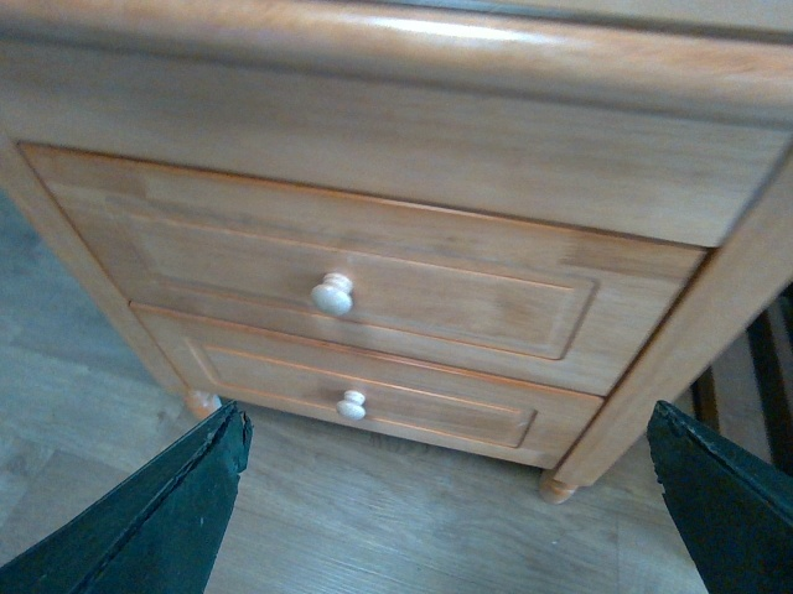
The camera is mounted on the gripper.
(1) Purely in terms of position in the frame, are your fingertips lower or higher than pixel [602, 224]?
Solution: lower
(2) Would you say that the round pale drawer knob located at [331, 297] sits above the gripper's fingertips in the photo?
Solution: yes
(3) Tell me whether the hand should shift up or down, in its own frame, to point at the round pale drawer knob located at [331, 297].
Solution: down
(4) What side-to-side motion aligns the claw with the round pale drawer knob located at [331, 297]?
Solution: left 4.7 cm
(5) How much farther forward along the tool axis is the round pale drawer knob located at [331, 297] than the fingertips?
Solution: 17.6 cm
